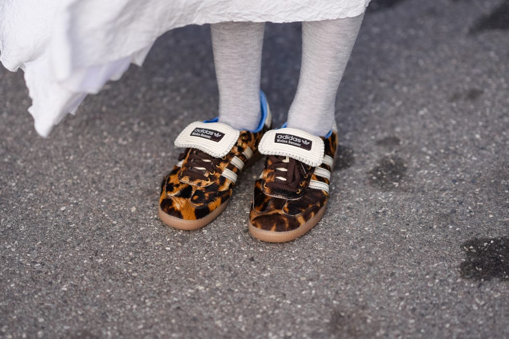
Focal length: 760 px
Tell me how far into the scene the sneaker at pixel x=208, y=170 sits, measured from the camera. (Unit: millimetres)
1086 millimetres

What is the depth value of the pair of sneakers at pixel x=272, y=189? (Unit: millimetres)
1061 millimetres

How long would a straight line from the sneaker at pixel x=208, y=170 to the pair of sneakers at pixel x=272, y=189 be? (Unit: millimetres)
99 millimetres

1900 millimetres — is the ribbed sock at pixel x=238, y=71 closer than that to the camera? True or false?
true

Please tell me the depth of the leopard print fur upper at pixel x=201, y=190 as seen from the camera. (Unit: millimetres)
1076 millimetres

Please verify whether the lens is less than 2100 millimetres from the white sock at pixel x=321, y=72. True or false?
true

